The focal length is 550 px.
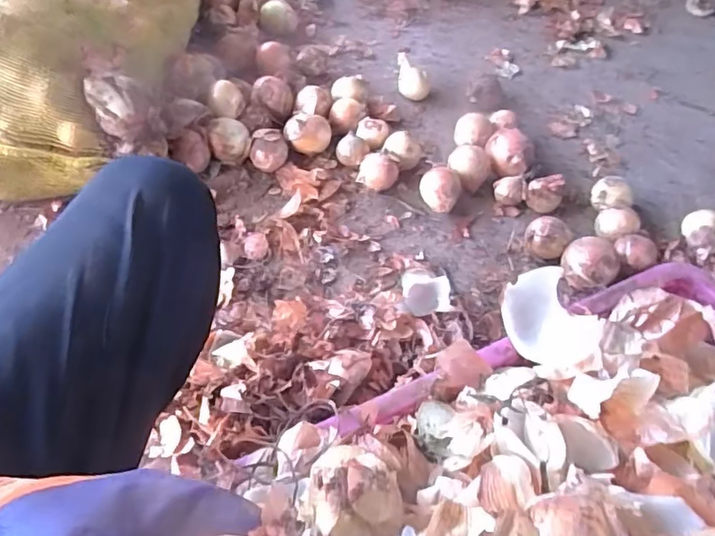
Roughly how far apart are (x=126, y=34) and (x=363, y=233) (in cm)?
46.9

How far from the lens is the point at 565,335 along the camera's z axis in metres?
0.433

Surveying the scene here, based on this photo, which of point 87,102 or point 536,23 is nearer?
point 87,102

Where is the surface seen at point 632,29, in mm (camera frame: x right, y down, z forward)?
(598, -519, 1201)

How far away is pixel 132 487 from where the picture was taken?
0.242 metres

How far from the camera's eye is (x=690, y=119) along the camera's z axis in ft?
3.478

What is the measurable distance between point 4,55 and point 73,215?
463 millimetres

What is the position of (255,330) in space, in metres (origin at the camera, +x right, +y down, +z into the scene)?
(-0.130, 0.080, 0.705)

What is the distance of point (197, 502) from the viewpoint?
24.2cm

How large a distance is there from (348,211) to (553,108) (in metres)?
0.475

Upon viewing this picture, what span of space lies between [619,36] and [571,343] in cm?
102.7

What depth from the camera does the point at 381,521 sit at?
305 mm

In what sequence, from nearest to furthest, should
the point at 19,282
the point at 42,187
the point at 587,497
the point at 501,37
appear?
the point at 587,497
the point at 19,282
the point at 42,187
the point at 501,37

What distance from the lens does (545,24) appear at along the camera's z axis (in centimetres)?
120.8

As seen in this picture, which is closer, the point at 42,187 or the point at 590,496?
the point at 590,496

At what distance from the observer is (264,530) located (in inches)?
9.15

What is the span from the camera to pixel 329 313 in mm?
757

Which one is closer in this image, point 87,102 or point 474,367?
point 474,367

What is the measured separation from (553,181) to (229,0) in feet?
2.438

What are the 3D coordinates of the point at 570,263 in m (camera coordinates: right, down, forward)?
(0.303, -0.007, 0.787)

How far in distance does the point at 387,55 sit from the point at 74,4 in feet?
1.879

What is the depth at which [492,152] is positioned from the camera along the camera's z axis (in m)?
0.892

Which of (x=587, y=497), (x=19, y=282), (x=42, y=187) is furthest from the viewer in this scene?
(x=42, y=187)
